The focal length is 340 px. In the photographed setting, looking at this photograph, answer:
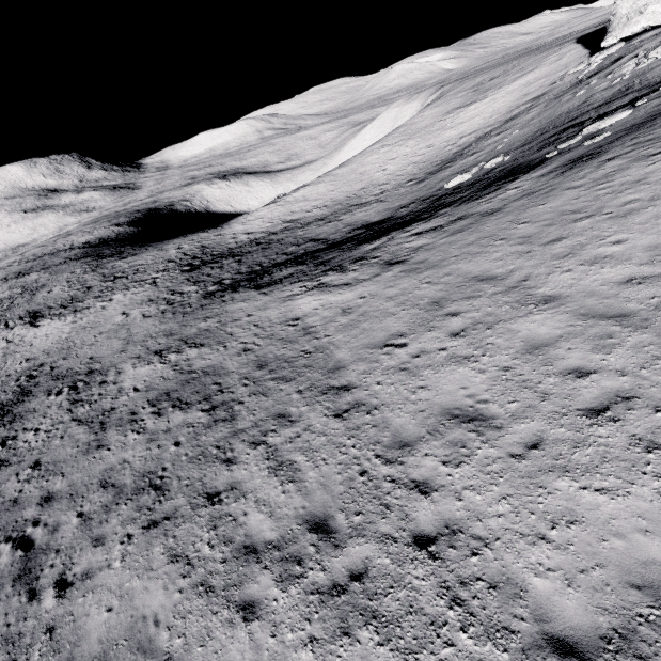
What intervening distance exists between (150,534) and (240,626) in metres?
4.11

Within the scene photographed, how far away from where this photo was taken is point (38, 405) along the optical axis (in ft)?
64.5

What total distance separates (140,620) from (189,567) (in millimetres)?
1231

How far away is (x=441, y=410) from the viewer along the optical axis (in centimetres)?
833

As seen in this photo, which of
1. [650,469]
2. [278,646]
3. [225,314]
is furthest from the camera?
[225,314]

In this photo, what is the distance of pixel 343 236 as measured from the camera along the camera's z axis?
2843cm

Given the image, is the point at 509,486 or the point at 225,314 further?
the point at 225,314

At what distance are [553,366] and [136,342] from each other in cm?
2419

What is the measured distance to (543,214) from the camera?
514 inches

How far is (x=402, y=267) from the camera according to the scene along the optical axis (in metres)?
15.8

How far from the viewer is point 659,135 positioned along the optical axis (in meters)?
13.2

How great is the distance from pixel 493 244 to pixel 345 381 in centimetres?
801

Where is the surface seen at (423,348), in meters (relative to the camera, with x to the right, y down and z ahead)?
(2.83, 0.54, 10.39)

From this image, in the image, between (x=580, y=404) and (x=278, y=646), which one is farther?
(x=580, y=404)

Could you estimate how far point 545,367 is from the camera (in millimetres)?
7877

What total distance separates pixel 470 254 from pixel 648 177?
5.92 metres

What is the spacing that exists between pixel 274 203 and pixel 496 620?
56561 millimetres

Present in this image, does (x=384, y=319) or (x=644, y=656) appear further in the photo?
(x=384, y=319)

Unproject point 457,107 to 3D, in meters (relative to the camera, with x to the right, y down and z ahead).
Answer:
(18.48, -32.49, 49.17)

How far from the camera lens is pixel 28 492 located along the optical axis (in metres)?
13.0

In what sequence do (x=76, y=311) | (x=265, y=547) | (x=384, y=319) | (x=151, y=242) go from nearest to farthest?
(x=265, y=547)
(x=384, y=319)
(x=76, y=311)
(x=151, y=242)

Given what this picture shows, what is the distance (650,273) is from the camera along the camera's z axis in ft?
27.6

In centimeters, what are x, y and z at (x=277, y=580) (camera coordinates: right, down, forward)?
(-107, 500, 691)
